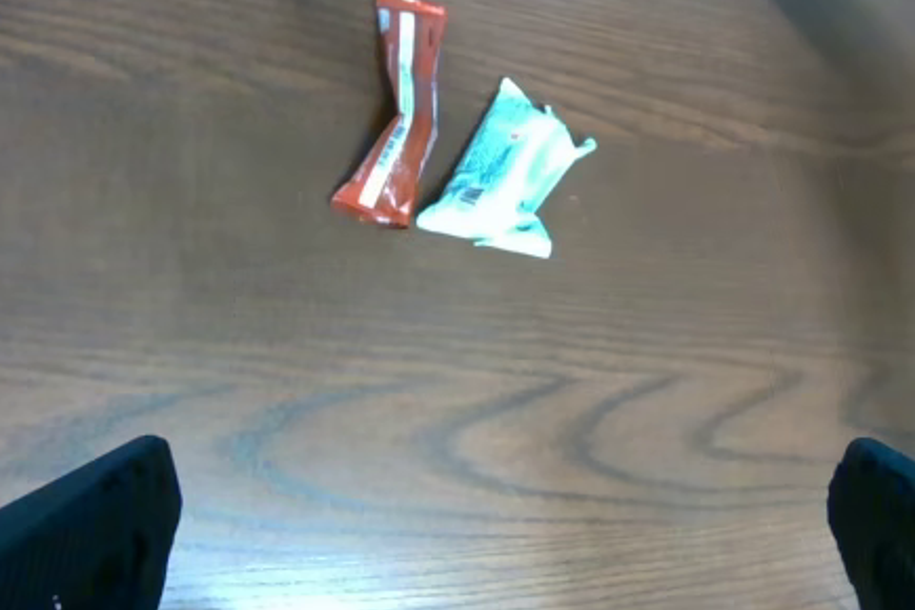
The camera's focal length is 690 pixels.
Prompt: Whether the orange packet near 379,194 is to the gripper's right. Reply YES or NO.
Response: NO

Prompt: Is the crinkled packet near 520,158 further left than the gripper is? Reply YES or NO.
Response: NO

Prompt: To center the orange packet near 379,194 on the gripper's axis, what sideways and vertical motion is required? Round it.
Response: left by 8 cm; down by 10 cm

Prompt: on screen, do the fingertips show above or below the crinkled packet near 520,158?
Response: below

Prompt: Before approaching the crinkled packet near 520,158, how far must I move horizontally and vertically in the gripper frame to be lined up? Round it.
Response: right by 1 cm; down by 8 cm

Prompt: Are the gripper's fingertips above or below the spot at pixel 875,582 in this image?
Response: above

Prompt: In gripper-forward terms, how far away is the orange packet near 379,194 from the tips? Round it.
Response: around 33 cm

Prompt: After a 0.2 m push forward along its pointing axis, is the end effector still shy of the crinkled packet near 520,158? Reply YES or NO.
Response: YES

